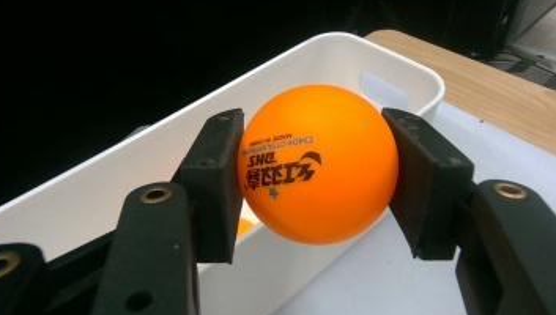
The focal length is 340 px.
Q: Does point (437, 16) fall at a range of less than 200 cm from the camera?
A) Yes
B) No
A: A
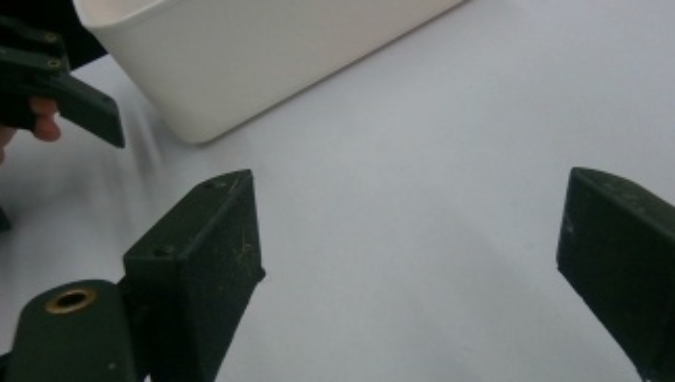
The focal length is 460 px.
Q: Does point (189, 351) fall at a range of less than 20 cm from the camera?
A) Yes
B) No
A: A
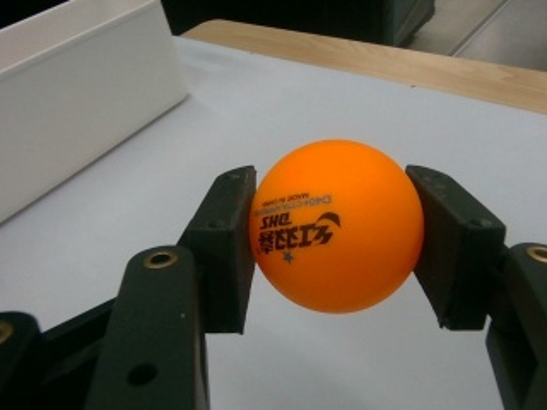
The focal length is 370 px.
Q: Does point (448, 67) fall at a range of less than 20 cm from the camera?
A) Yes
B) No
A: B
